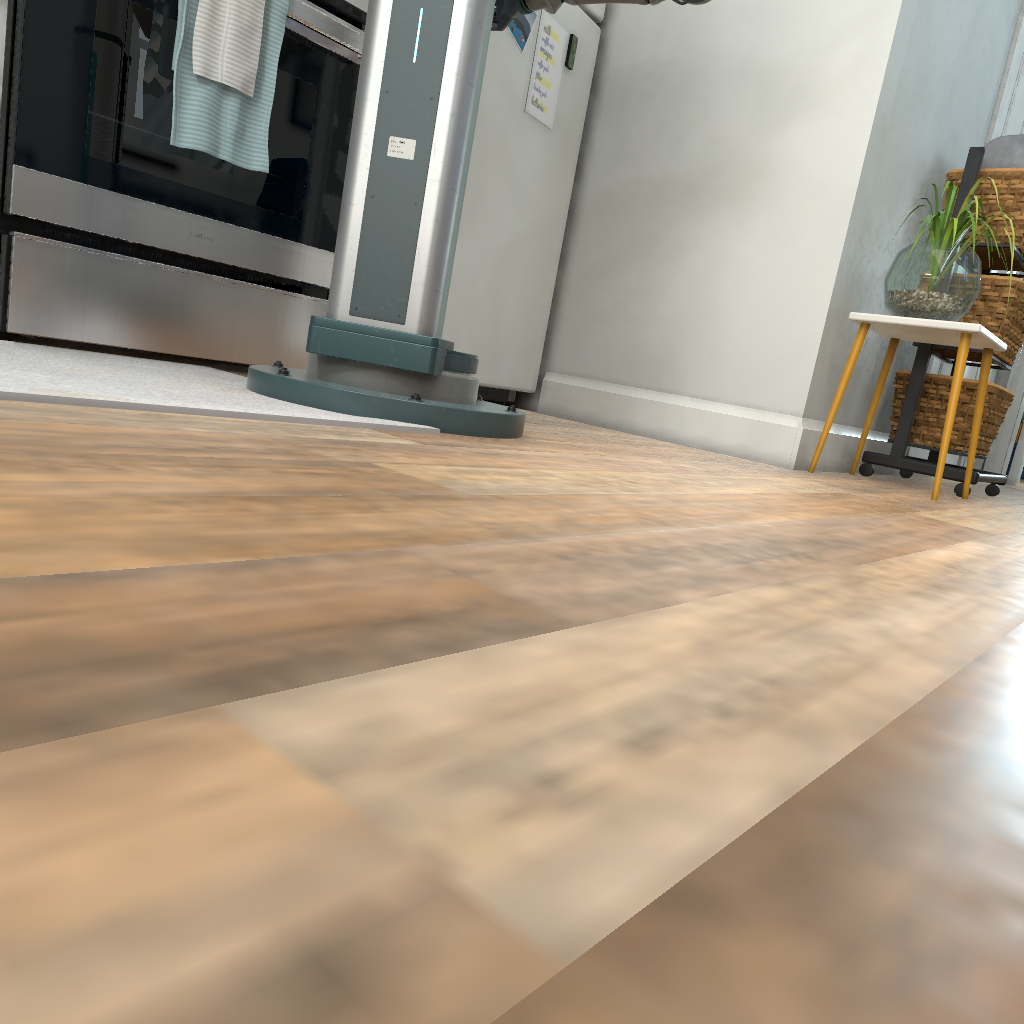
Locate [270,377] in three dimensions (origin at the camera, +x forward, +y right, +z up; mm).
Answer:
(1409, -416, 232)

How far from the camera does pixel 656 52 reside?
2354 millimetres

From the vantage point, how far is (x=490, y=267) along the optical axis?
2.27m

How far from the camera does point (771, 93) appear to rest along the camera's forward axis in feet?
7.02

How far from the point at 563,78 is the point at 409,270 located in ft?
4.24

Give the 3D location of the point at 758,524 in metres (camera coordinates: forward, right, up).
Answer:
(0.974, 0.293, -0.015)

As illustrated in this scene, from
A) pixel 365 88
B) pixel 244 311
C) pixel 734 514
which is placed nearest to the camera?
pixel 734 514

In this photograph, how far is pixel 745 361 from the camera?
2200mm

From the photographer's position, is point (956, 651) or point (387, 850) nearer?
point (387, 850)

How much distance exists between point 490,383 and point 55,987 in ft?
7.54

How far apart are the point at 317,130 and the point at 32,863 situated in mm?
2098

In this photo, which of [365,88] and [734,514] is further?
[365,88]

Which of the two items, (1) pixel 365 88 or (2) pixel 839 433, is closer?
(1) pixel 365 88

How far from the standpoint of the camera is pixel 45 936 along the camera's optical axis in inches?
6.61

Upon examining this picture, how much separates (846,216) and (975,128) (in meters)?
0.98

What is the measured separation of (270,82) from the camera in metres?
1.80

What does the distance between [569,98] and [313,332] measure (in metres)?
1.42

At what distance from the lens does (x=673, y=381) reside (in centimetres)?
234.0

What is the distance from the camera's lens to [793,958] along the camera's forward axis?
0.667ft

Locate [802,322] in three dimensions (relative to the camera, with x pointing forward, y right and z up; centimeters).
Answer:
(209.9, 74.6, 48.6)

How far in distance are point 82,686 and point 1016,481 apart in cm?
440.0

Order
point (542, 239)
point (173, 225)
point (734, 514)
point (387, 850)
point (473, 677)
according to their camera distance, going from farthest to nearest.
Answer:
point (542, 239)
point (173, 225)
point (734, 514)
point (473, 677)
point (387, 850)

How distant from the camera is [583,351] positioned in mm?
2538
